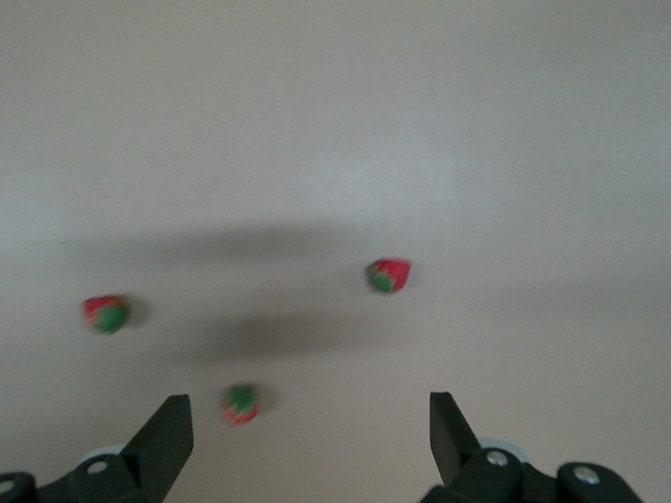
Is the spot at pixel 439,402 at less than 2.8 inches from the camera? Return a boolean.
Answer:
false
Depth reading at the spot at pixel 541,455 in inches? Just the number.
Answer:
15.5
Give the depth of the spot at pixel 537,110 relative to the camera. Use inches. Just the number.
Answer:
14.1
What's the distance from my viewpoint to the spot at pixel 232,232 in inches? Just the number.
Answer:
14.3
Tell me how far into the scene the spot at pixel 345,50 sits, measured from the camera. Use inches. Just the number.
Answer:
13.7
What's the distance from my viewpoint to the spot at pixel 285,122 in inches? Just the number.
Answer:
13.9
